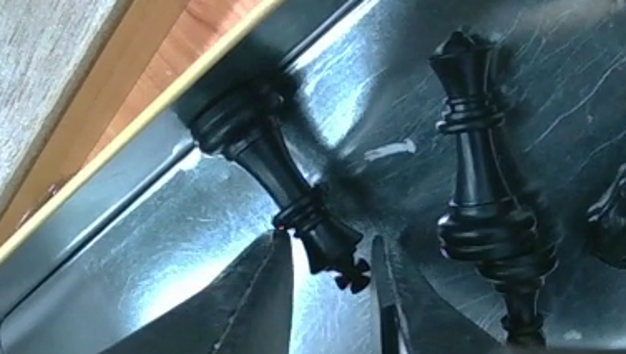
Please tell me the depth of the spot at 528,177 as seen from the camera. 5.4 inches.
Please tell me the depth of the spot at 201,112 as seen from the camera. 6.0 inches.
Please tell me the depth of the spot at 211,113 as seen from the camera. 5.8 inches.
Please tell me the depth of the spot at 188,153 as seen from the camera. 6.4 inches.
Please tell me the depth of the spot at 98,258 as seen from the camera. 7.1 inches.
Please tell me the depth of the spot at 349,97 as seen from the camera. 5.7 inches.
